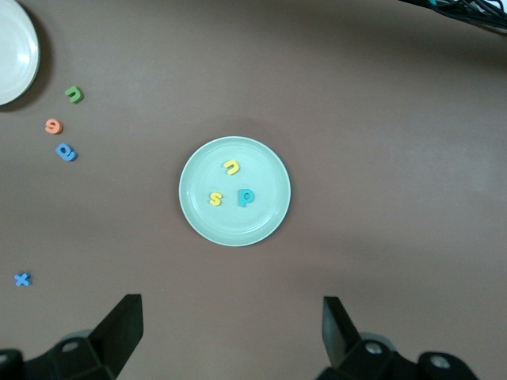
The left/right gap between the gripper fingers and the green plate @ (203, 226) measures 3.2 in left.
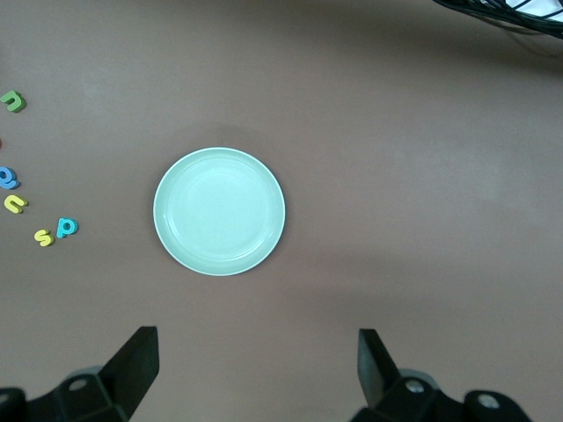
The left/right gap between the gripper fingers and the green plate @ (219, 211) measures 3.4 in left.
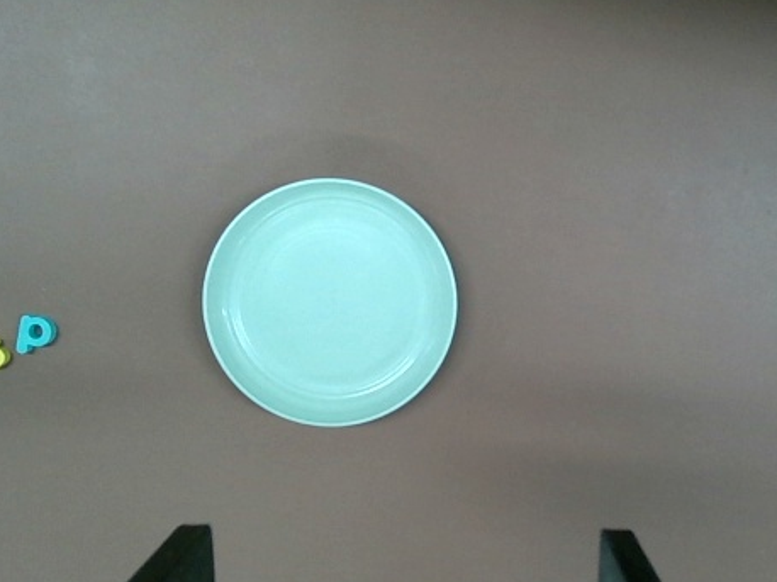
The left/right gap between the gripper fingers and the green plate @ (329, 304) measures 3.5 in left.
